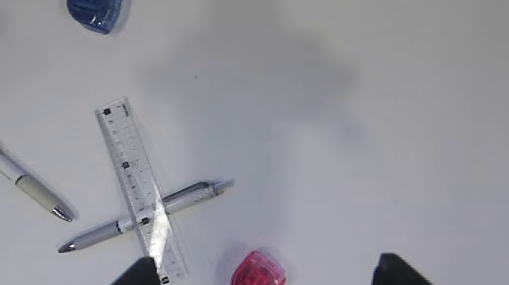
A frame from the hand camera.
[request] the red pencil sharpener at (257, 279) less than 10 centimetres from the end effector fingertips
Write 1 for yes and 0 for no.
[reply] 0
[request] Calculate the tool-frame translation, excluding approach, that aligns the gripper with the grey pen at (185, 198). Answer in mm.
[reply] It's 59 millimetres left and 104 millimetres down.
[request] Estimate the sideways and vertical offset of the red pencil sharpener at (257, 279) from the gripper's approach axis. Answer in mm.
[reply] Left 1 millimetre, down 155 millimetres.
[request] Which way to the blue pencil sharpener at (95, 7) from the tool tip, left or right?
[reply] Left.
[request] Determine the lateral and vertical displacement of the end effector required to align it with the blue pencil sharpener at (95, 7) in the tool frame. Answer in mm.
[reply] Left 131 millimetres, up 36 millimetres.
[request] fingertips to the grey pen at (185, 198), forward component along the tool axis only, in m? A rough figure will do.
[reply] 0.24 metres.
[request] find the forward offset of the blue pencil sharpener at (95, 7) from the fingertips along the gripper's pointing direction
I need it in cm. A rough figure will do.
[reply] 31 centimetres.
